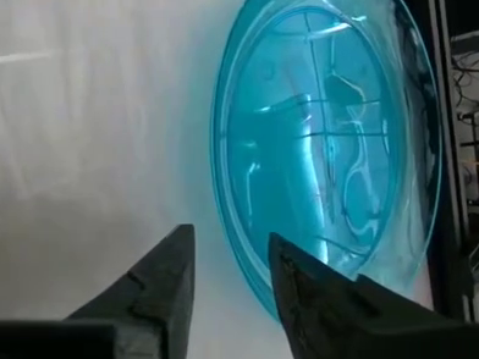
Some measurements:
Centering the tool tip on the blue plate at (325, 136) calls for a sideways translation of 0.048 metres right.
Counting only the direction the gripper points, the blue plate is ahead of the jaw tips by 0.068 metres.
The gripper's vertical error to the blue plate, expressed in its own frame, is 0.010 metres up.
